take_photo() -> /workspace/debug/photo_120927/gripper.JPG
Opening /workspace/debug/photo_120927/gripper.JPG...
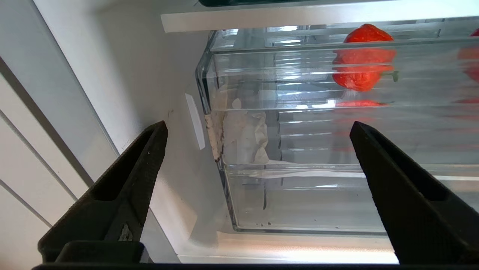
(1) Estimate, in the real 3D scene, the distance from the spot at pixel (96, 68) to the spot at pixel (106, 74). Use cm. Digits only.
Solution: 0.4
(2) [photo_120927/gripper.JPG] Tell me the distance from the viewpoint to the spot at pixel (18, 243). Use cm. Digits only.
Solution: 23.9
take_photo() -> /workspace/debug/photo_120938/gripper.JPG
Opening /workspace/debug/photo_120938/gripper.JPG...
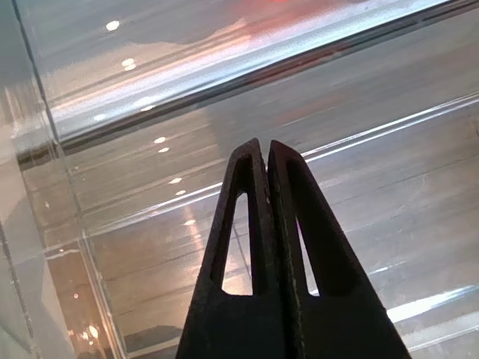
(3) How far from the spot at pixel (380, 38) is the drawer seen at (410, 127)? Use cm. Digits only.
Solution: 6.4
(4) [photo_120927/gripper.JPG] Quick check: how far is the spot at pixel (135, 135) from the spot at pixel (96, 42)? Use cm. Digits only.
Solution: 4.4
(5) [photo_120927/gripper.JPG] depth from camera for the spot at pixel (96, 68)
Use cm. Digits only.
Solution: 10.2
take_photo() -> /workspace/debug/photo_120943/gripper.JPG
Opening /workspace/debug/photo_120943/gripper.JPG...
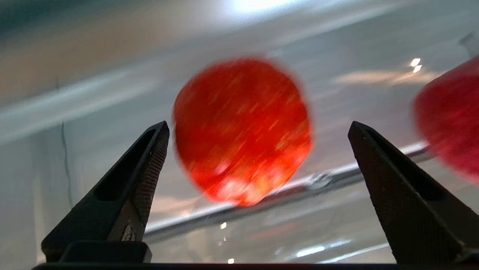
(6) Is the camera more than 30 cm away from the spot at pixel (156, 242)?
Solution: nope
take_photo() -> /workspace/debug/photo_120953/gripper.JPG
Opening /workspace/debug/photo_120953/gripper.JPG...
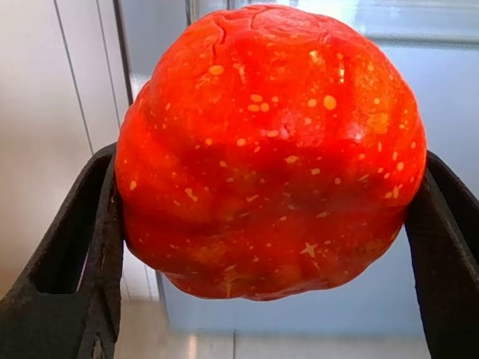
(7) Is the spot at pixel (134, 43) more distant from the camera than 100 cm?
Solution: nope
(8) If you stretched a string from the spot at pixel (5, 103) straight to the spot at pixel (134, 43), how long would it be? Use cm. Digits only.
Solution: 27.5
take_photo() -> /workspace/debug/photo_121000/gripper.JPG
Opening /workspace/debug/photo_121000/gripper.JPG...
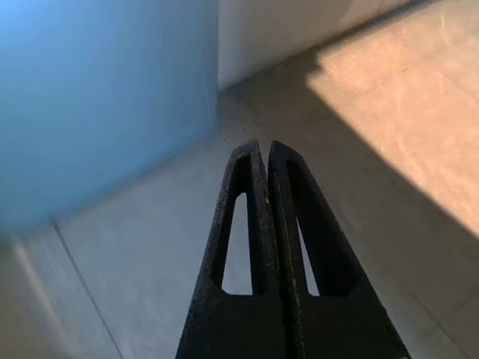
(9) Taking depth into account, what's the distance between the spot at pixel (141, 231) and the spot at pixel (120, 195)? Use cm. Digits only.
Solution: 11.5
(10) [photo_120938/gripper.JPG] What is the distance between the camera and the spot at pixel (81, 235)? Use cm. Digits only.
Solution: 31.9
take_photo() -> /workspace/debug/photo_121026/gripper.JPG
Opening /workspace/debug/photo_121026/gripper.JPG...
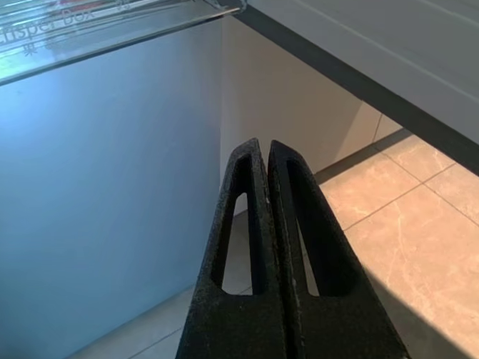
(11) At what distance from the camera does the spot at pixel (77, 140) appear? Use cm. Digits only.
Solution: 69.6
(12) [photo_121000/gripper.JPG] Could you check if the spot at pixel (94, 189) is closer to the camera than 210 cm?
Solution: yep
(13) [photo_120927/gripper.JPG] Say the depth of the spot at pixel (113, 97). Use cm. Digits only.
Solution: 10.7
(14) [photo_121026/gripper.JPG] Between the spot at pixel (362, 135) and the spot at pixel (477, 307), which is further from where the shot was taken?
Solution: spot at pixel (362, 135)
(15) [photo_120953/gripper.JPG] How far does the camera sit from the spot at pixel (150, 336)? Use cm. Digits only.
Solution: 101.8
